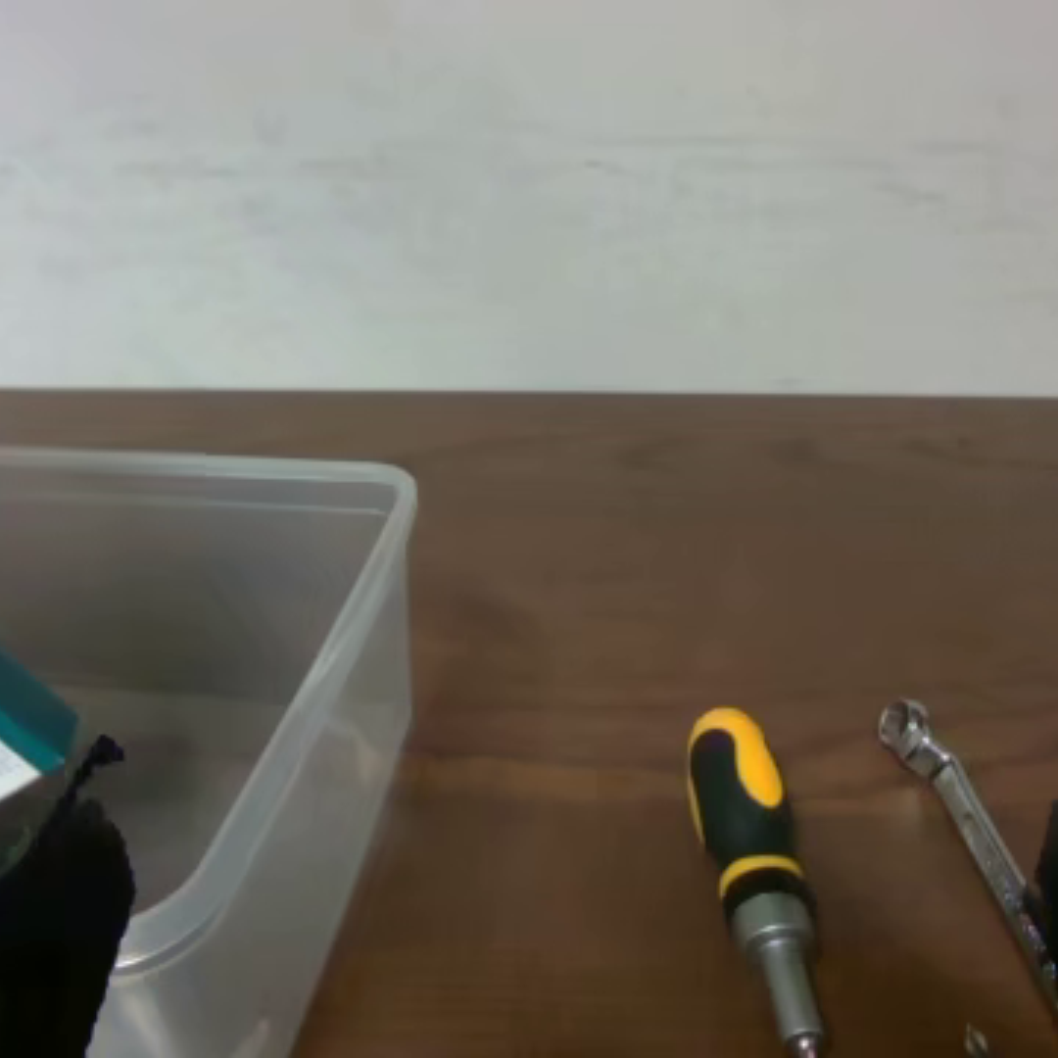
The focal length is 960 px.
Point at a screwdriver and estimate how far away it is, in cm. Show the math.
Location: (736, 783)
Endpoints: (722, 897), (800, 871)
Span in the image = sqrt((800 - 722)^2 + (897 - 871)^2) = 82 px
Physical span ≈ 2.3 cm
Depth = focal length * physical span / span in the image = 960 * 2.3 / 82 = 26.9 cm
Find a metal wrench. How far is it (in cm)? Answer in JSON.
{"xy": [906, 733], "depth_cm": 33.8}
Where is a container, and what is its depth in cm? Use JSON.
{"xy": [180, 577], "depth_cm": 30.4}
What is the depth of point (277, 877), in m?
0.21
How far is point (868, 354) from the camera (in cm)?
59.5
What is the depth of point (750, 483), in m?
0.51
